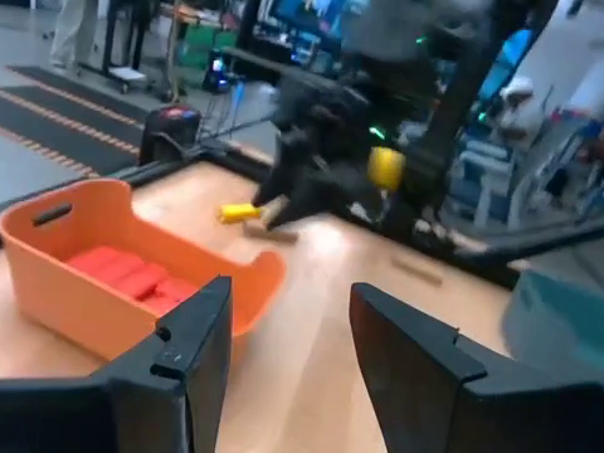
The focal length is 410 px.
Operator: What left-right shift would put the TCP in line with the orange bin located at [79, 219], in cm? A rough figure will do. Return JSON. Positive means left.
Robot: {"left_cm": 18}
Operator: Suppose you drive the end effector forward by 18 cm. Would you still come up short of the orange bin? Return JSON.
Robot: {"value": true}
